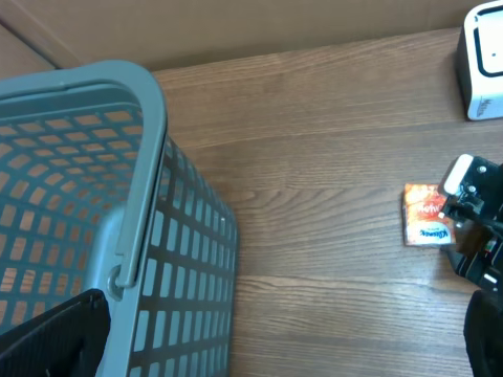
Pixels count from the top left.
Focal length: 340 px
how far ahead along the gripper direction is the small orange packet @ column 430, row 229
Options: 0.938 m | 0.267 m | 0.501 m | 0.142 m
0.267 m
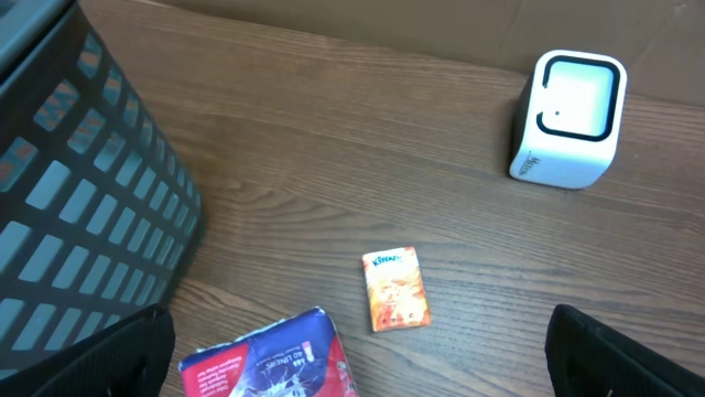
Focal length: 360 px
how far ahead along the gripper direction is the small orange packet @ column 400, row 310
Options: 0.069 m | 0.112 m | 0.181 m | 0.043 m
0.181 m
